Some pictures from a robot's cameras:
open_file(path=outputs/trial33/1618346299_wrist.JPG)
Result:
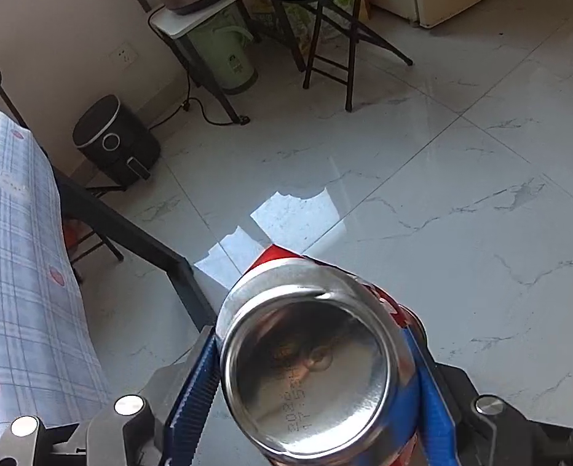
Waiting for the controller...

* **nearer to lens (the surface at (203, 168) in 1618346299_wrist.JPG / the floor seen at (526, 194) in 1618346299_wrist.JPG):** floor seen at (526, 194) in 1618346299_wrist.JPG
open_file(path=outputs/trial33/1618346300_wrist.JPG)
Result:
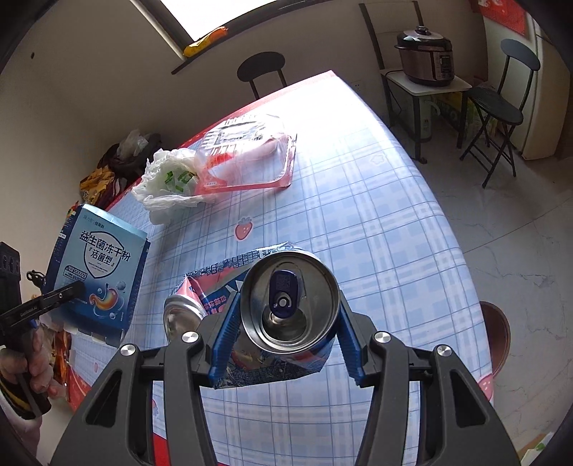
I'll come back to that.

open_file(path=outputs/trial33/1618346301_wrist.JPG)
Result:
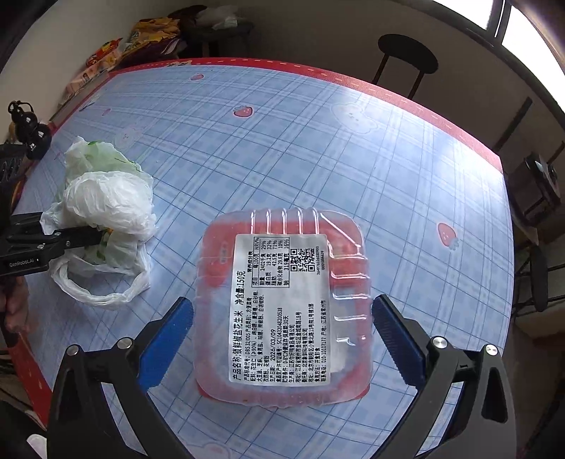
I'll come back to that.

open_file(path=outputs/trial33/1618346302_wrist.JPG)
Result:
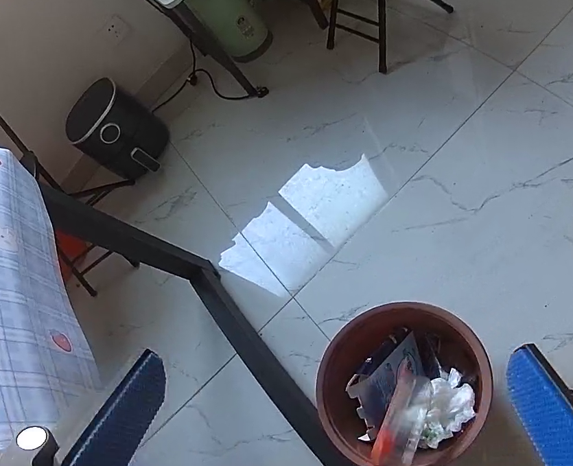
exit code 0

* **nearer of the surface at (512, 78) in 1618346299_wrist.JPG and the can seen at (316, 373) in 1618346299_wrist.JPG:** can seen at (316, 373) in 1618346299_wrist.JPG
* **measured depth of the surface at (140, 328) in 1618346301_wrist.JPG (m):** 0.14
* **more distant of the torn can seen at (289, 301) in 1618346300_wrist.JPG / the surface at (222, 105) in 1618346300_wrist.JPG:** surface at (222, 105) in 1618346300_wrist.JPG
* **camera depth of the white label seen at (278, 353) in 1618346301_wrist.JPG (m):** 0.09
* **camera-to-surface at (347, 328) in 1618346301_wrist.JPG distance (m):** 0.10
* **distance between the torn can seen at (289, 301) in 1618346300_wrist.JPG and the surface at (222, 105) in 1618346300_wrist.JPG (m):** 1.30
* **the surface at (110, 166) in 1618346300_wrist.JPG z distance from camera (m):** 0.95
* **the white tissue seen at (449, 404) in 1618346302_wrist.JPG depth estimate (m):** 0.55
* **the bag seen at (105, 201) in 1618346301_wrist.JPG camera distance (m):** 0.12
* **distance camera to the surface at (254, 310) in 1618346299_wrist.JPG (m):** 0.10
